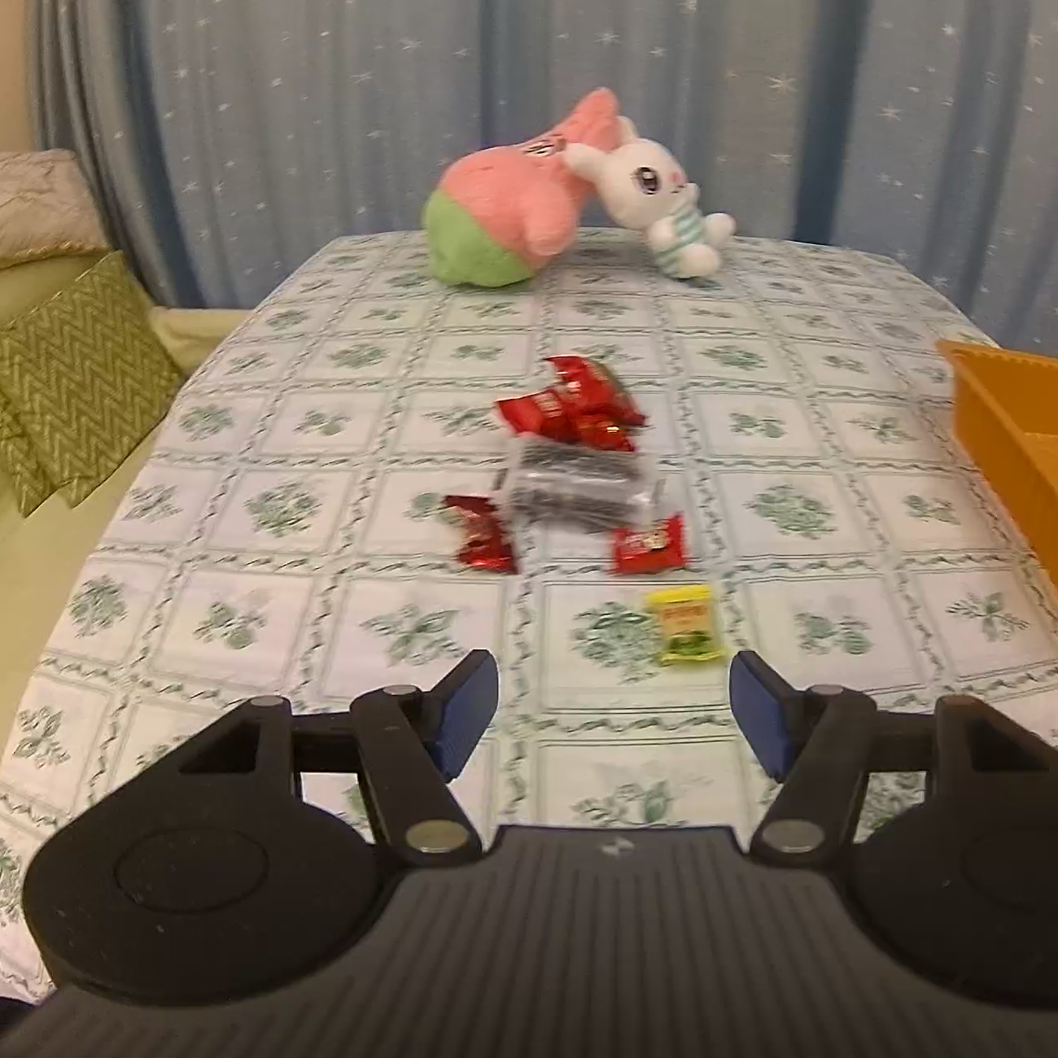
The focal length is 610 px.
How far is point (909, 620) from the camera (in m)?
0.298
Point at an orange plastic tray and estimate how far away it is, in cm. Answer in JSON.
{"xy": [1046, 427], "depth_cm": 44.6}
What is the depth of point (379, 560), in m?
0.310
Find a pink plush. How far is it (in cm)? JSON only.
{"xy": [521, 192], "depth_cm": 49.9}
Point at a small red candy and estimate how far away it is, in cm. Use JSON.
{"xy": [657, 548], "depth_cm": 30.2}
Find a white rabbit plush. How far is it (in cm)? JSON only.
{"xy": [643, 189], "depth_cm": 53.5}
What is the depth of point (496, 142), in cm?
85.8
